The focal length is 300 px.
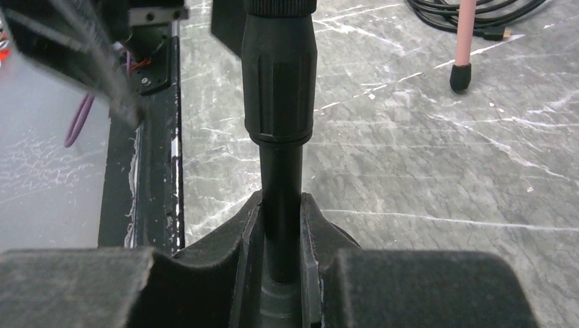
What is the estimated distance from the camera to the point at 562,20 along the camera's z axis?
1.041ft

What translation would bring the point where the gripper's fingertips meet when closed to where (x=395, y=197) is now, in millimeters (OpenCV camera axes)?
(105, 16, 141)

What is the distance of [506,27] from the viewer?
33.4 centimetres

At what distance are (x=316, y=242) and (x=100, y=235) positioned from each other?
1.287 ft

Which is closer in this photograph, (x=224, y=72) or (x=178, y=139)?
(x=178, y=139)

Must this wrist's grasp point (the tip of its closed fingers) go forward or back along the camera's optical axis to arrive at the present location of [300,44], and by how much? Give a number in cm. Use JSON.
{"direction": "back", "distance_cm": 6.4}

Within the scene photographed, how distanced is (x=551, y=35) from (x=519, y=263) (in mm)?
248

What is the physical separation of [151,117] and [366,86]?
1.032 feet

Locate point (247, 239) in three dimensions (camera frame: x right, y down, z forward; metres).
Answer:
(-0.014, 0.022, 0.087)

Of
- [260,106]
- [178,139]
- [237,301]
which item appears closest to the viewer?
[237,301]

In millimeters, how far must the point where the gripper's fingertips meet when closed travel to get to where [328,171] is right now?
179

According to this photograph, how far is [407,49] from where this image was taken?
14.19 inches

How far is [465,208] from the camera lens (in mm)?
268

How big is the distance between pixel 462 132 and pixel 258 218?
10.59 inches

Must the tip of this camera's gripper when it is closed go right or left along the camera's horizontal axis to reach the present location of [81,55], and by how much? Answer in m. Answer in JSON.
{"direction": "left", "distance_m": 0.099}

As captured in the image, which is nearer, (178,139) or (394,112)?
(394,112)

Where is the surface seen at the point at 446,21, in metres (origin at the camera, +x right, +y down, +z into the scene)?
(0.186, -0.172, 0.359)

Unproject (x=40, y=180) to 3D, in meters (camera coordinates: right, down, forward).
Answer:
(-0.396, 0.028, 0.456)

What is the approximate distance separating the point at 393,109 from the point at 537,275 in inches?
7.73

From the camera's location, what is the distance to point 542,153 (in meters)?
0.268

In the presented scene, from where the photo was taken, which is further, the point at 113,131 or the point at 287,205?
the point at 113,131

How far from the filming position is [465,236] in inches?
10.18

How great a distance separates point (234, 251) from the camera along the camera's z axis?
7.5 centimetres

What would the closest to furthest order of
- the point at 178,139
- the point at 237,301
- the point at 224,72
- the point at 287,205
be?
the point at 237,301 → the point at 287,205 → the point at 178,139 → the point at 224,72

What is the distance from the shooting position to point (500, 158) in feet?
0.910

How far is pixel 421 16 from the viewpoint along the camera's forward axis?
1.220 feet

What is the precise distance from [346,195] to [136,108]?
219mm
